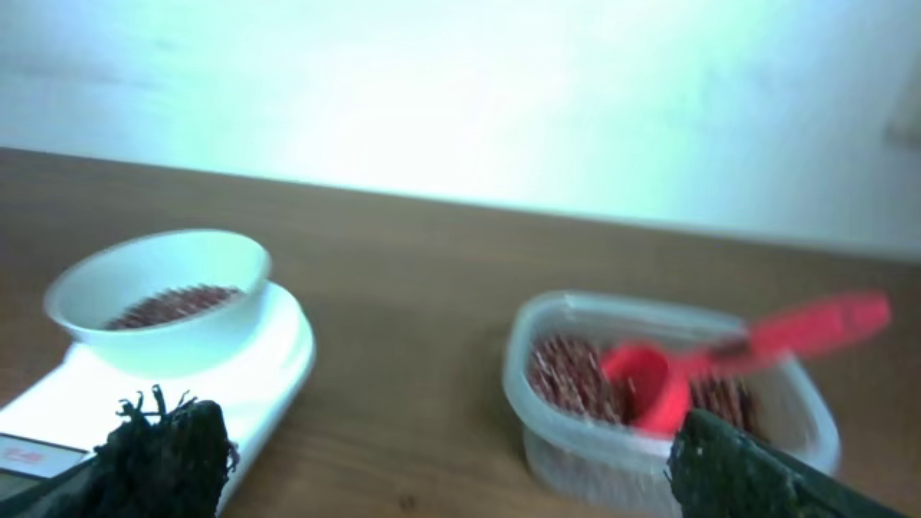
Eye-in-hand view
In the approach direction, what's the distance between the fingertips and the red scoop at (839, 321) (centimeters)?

8.6 centimeters.

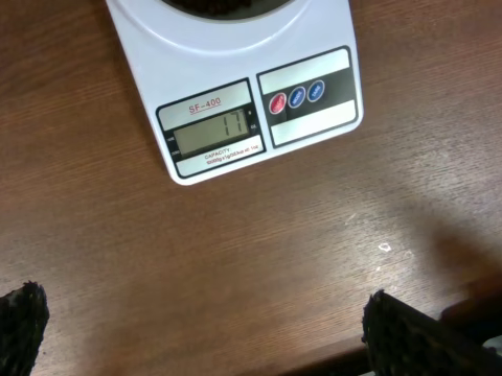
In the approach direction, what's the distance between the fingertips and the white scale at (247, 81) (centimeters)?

17.2 centimeters.

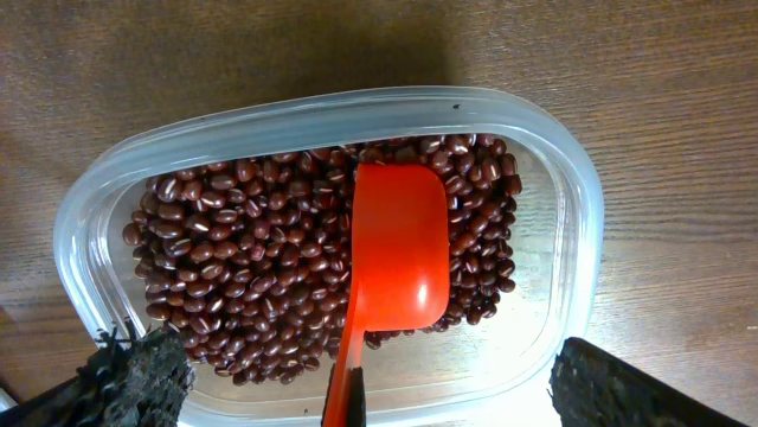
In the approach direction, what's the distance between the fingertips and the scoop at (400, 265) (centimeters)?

2.3 centimeters.

